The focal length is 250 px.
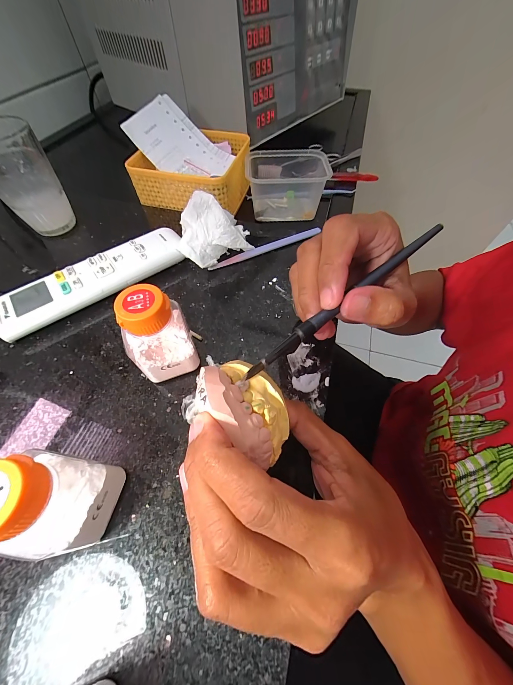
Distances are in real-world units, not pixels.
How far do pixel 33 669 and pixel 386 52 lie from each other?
102.4 cm

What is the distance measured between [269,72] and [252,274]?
1.143 ft

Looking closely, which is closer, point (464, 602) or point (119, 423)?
point (119, 423)

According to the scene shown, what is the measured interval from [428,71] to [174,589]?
1104mm

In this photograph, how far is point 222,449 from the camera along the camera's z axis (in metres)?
0.095

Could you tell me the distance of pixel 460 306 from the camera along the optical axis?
0.300m

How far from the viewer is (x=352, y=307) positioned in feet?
0.446

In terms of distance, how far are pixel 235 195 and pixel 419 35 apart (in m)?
0.711

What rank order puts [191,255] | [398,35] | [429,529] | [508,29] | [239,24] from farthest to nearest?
1. [508,29]
2. [398,35]
3. [239,24]
4. [429,529]
5. [191,255]

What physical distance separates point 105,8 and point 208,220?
0.488m

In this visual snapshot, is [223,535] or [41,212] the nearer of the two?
[223,535]

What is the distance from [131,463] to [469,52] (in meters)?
1.127

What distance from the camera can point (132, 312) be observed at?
14.6 centimetres

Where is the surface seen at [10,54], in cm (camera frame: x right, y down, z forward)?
(-53.0, -61.8, 53.6)

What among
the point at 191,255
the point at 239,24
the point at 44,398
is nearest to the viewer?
the point at 44,398

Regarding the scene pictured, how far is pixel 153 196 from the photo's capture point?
1.054 ft

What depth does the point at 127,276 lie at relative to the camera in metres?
0.238

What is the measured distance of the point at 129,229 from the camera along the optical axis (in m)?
0.310

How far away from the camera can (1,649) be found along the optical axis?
0.402 feet

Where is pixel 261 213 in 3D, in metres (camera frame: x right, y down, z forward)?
(0.007, -0.179, 0.345)

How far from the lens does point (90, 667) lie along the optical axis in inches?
4.72

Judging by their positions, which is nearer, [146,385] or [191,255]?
[146,385]

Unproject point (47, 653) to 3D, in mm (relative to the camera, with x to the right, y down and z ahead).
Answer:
(-102, 152, 122)
